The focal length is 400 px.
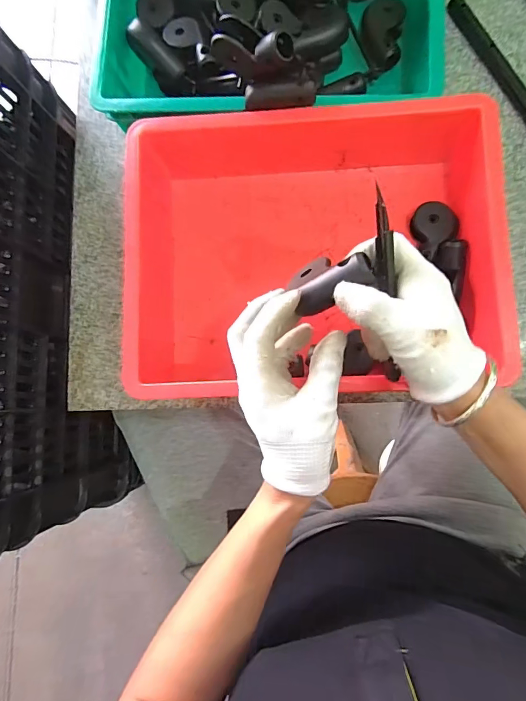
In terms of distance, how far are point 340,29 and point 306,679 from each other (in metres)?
0.560

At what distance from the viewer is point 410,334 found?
0.818ft

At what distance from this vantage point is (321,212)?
0.454 metres

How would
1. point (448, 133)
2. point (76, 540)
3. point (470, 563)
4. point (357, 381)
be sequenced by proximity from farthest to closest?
point (76, 540)
point (470, 563)
point (448, 133)
point (357, 381)

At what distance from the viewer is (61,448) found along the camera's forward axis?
1.587ft

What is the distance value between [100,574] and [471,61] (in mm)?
1563

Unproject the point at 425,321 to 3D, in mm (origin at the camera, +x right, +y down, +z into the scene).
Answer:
(105, -18, 254)

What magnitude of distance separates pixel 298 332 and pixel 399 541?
0.286 metres

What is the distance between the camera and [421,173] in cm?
43.7

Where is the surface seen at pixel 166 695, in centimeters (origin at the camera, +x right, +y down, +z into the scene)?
(-7.0, 25.4, 29.7)

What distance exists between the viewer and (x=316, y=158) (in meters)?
0.429

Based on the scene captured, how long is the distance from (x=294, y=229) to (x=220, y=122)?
0.127m

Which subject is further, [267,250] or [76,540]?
[76,540]

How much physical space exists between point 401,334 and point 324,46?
35.5 centimetres

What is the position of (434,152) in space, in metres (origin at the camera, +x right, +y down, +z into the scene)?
(0.180, -0.206, 0.414)

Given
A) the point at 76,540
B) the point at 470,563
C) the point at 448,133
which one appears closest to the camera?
the point at 448,133

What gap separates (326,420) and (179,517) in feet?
1.053

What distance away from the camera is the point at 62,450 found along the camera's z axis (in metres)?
0.484

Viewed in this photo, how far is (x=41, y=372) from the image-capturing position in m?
0.448

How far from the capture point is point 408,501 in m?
0.466

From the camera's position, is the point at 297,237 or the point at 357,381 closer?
the point at 357,381

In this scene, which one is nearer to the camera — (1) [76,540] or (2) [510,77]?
(2) [510,77]

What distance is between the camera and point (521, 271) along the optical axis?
41.4 centimetres
